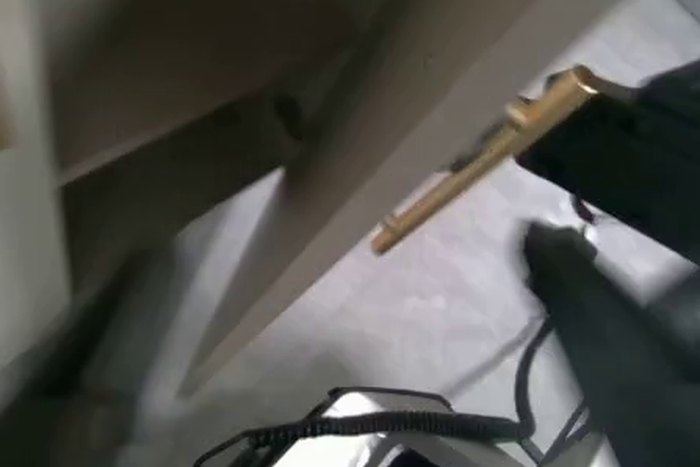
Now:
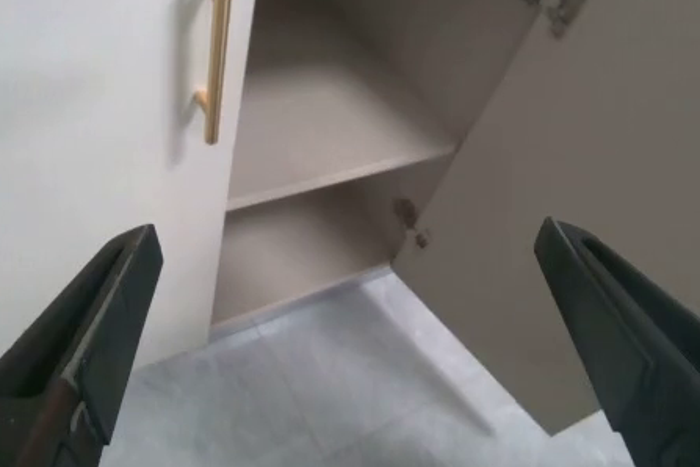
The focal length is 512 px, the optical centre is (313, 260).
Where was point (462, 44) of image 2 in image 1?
out of view
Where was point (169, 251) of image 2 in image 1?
out of view
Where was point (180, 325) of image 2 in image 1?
[30, 315]
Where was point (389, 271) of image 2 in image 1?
[272, 167]
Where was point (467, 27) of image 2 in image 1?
out of view
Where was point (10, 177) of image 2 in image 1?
out of view
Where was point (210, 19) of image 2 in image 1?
out of view
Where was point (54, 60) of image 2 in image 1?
out of view
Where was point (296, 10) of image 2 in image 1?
out of view
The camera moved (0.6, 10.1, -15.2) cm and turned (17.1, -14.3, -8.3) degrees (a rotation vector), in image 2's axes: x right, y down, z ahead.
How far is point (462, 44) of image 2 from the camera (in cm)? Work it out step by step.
Match in image 1: out of view, so can't triangulate
Depth by eye: about 68.1 cm
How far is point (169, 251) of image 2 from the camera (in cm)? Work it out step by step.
Match in image 1: out of view, so can't triangulate
Depth by eye: about 56.0 cm
